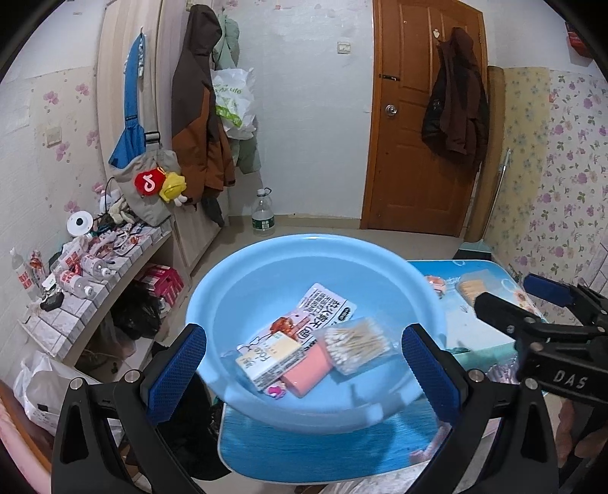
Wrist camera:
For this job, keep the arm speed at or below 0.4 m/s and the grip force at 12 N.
1. Identify whichever of the blue basin located at (266, 262) and the small cream carton located at (272, 359) lies farther from the camera.
The blue basin is further.
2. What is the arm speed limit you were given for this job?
0.4 m/s
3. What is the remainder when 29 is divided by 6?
5
4. What's the depth to the pink block located at (308, 374)?
Looks like 206 millimetres.
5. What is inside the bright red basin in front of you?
The basin is light blue, not red, and it holds a small carton, a pink block, a printed packet and a clear pack of cotton swabs.
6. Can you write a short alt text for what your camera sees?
A robot gripper reaches around a plastic basin of small household items in a cluttered room with coats hanging on the walls.
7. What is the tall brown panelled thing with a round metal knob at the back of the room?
It is a door, with dark clothing hanging on it.
